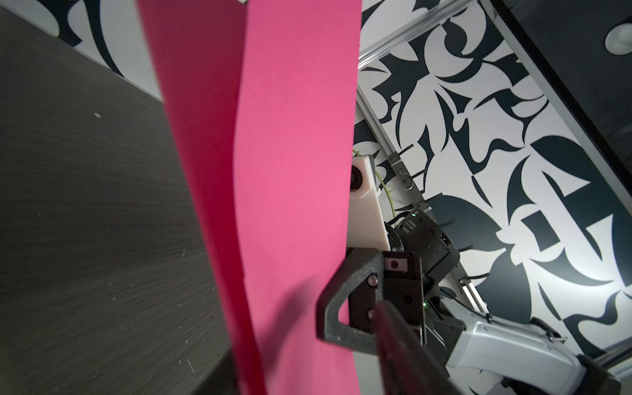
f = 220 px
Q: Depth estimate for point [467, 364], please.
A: 0.259m or so.
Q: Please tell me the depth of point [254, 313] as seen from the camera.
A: I'd estimate 0.071m.
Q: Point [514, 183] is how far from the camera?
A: It's roughly 0.654m from the lens.
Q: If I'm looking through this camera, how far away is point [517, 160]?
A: Point [517, 160] sits about 0.661m away.
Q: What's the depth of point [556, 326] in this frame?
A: About 0.594m.
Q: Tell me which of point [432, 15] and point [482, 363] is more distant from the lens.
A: The more distant is point [432, 15].
